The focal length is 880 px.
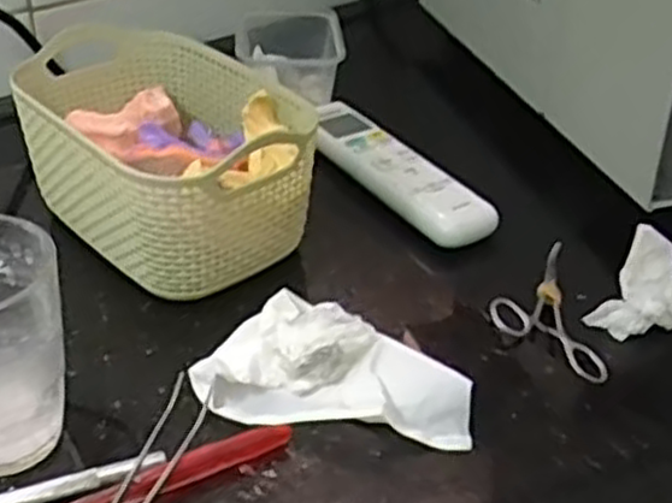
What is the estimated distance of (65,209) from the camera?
494mm

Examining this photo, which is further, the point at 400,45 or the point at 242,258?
the point at 400,45

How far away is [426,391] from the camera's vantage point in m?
0.399

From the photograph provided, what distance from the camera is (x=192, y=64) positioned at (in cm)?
53.3

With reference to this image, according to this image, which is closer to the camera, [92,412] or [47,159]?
[92,412]

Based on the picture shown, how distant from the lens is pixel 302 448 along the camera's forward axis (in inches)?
15.04

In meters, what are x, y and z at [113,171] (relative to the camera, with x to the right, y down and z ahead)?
(-0.107, -0.039, 0.424)

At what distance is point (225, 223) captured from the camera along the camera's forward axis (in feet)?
1.426

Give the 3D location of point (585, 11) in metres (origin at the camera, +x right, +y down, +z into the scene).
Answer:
(0.162, -0.155, 0.568)

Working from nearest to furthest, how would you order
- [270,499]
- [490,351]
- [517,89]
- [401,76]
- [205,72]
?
1. [270,499]
2. [490,351]
3. [205,72]
4. [517,89]
5. [401,76]

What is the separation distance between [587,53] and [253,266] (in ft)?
0.899

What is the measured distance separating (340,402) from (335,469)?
0.037m

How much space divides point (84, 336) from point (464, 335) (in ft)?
0.632

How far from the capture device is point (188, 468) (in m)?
0.360

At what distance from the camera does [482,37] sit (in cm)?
70.0

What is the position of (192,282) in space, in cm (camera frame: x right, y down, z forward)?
(-7.4, 1.6, 44.8)

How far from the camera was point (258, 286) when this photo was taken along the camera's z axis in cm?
47.9

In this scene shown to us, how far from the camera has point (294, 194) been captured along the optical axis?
465mm

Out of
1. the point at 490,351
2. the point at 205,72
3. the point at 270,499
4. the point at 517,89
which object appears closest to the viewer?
the point at 270,499

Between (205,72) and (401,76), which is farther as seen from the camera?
(401,76)

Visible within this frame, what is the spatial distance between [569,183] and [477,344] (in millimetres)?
210

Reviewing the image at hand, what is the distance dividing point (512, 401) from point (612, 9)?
27.2 cm
